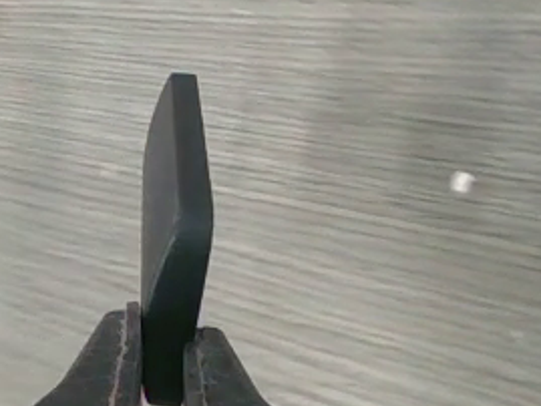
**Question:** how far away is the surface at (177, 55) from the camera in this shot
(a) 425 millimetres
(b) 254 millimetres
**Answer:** b

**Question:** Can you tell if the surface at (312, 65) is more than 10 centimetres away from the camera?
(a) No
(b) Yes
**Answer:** b

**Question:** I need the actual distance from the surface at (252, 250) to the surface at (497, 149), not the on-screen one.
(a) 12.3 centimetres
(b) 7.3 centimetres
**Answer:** b

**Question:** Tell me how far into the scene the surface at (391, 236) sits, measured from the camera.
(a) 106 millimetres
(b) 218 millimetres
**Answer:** b

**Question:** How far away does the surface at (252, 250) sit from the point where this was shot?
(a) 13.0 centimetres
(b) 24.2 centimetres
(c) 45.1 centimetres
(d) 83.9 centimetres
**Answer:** b

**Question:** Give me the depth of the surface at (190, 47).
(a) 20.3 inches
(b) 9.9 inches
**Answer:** b

